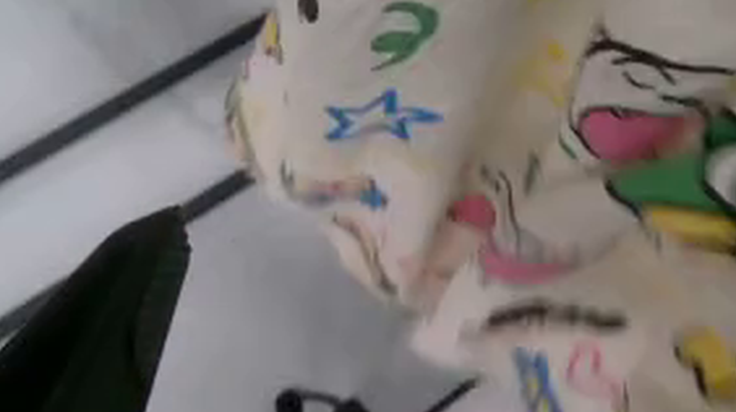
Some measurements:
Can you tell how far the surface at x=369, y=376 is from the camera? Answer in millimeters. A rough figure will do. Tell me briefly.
About 791 millimeters.

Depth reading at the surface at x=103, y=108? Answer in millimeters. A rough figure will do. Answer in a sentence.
That's 885 millimeters.

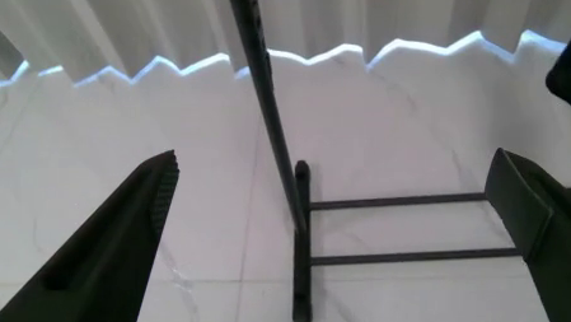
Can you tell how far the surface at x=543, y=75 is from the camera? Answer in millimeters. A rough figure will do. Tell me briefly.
About 1127 millimeters.

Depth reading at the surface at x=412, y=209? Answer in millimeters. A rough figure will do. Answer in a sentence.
That's 936 millimeters.

